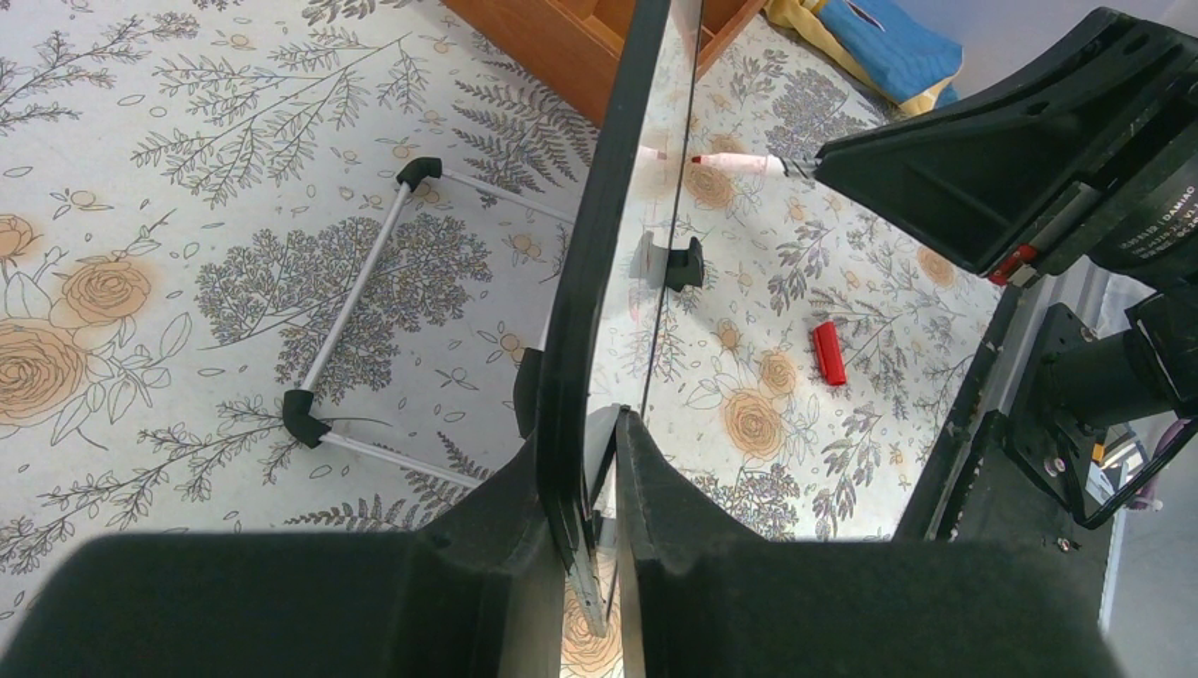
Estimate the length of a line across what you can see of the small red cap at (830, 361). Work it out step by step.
Real size ≈ 4.1 cm
Opposite edges: (822, 323), (836, 385)
Size in pixels = sqrt((836 - 822)^2 + (385 - 323)^2) = 64 px
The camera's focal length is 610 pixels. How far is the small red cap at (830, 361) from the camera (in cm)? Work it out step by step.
Distance from the camera = focal length * real size / size in pixels = 610 * 4.1 / 64 = 39.1 cm
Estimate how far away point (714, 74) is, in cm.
46.9
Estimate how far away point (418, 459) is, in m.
0.26
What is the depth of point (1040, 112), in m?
0.22
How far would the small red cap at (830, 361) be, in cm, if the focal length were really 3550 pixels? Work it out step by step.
Distance from the camera = focal length * real size / size in pixels = 3550 * 4.1 / 64 = 227.4 cm
